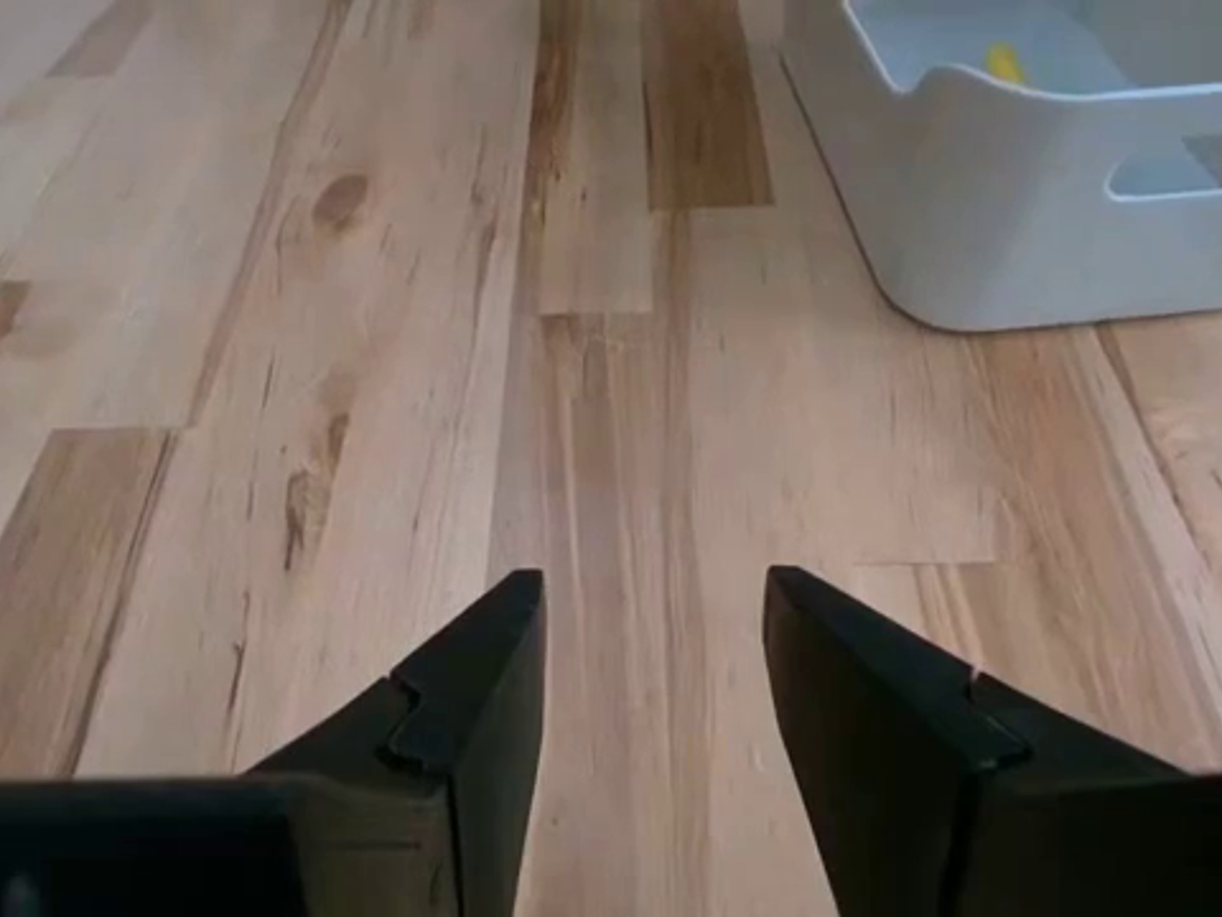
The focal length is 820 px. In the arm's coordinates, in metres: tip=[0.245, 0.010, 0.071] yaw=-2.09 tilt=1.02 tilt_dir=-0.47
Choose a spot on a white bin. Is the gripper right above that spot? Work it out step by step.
White bin: at (1106, 154)
Where the gripper would land: (664, 782)
Offset right in the image ≈ 0.108 m
Offset up in the image ≈ 0.118 m
Image right, in the arm's axes = (cos(yaw), sin(yaw)) = (cos(-2.09), sin(-2.09)) = (-0.496, -0.868)
Image up, in the arm's axes = (-sin(yaw), cos(yaw)) = (0.868, -0.496)
Move = offset right × image right + offset up × image up = 0.108 × (-0.496, -0.868) + 0.118 × (0.868, -0.496) = (0.049, -0.152) m
Goal = tip + move = (0.245, 0.010) + (0.049, -0.152) = (0.294, -0.142) m
Distance to move = √(0.049² + (-0.152)²) = 0.160 m
Lined up (within 0.02 m)? 0.160 ≥ 0.02, so no
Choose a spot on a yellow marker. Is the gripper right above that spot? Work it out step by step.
Yellow marker: at (1004, 54)
Where the gripper would land: (664, 782)
Offset right in the image ≈ 0.148 m
Offset up in the image ≈ 0.269 m
Image right, in the arm's axes = (cos(yaw), sin(yaw)) = (cos(-2.09), sin(-2.09)) = (-0.496, -0.868)
Image up, in the arm's axes = (-sin(yaw), cos(yaw)) = (0.868, -0.496)
Move = offset right × image right + offset up × image up = 0.148 × (-0.496, -0.868) + 0.269 × (0.868, -0.496) = (0.160, -0.262) m
Goal = tip + move = (0.245, 0.010) + (0.160, -0.262) = (0.405, -0.252) m
Distance to move = √(0.160² + (-0.262)²) = 0.307 m
Lined up (within 0.02 m)? 0.307 ≥ 0.02, so no
